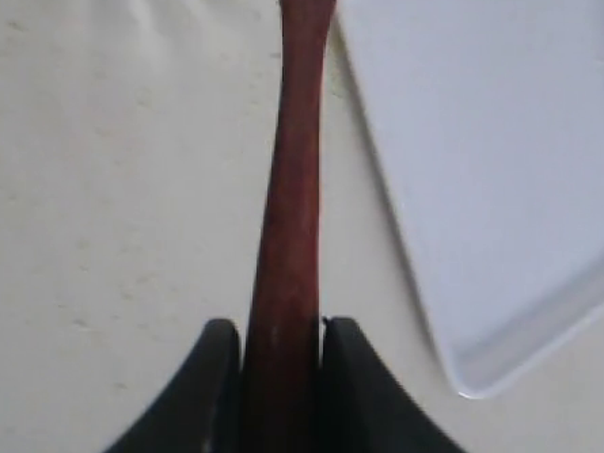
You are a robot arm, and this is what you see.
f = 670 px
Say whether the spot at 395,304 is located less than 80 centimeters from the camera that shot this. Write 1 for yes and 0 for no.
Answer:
1
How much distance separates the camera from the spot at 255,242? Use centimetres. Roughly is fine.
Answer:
32
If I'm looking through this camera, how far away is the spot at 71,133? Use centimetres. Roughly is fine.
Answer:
27
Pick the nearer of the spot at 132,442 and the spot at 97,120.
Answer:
spot at 132,442
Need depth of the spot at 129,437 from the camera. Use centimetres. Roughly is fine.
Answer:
8
